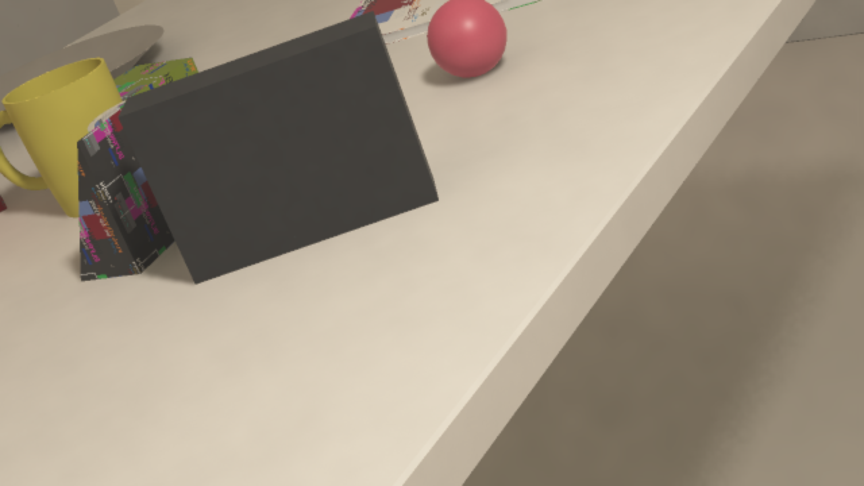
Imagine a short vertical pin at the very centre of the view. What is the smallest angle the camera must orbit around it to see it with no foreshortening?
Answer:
23 deg.
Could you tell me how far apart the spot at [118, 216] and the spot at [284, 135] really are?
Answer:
13.2 cm.
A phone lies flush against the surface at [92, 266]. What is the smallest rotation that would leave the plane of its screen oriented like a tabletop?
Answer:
90 deg.
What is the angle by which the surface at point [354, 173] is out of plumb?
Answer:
0 deg.
